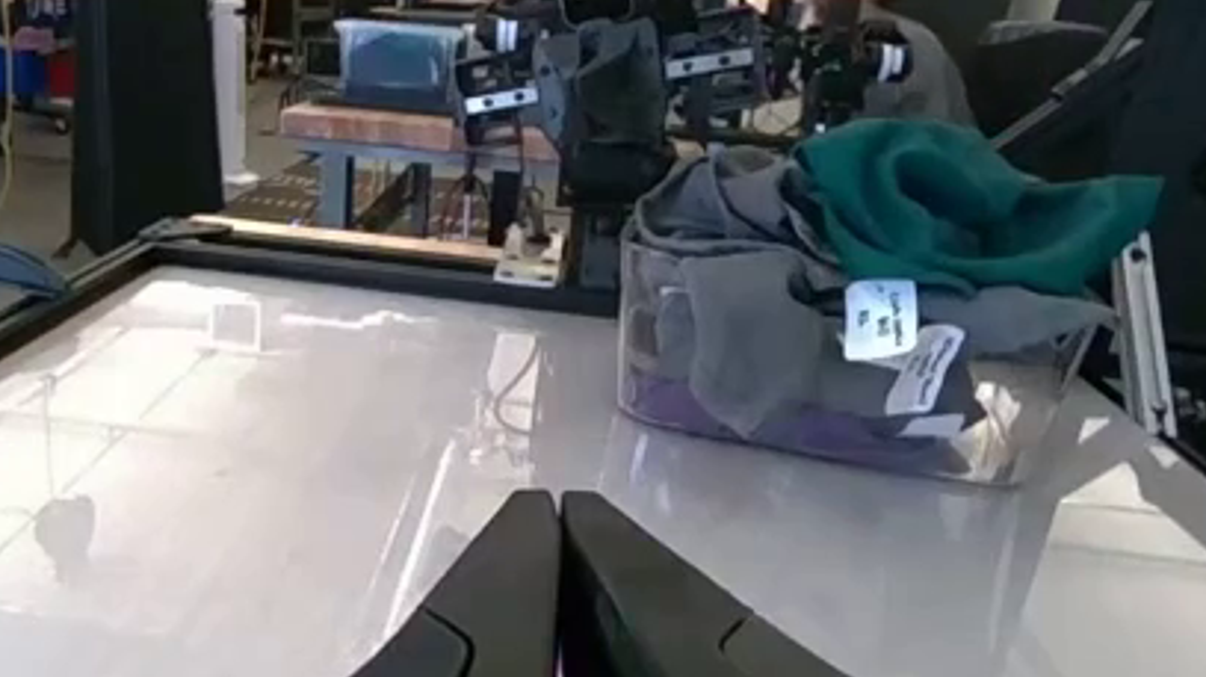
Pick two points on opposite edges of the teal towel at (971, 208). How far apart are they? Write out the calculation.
Actual span ≈ 17.8 cm
Edges: (815, 191), (1141, 228)
Span in pixels = √((1141 − 815)² + (228 − 191)²) = 328 px
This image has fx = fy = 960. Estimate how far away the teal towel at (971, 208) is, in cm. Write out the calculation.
Depth = focal length × actual span / span in pixels = 960 × 17.8 / 328 = 52.1 cm
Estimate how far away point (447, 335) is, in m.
0.692
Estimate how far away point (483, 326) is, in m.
0.718
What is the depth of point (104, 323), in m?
0.668
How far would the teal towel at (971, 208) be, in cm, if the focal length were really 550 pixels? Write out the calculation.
Depth = focal length × actual span / span in pixels = 550 × 17.8 / 328 = 29.8 cm
